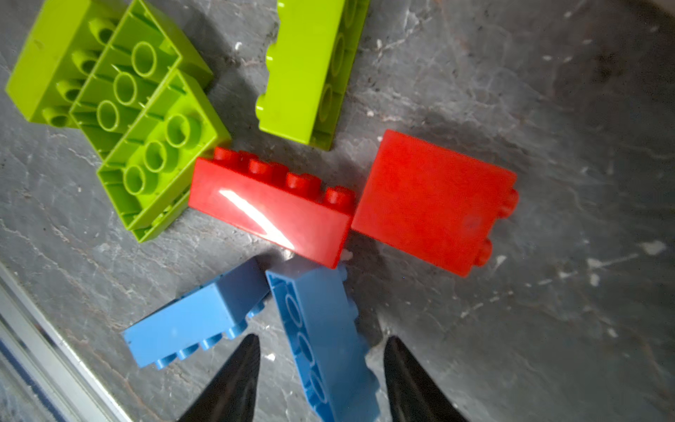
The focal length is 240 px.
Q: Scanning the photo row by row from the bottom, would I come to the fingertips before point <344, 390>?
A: no
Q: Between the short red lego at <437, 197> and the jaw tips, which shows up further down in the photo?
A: the jaw tips
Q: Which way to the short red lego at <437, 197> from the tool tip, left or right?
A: right
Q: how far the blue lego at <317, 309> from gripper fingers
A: 2.1 centimeters
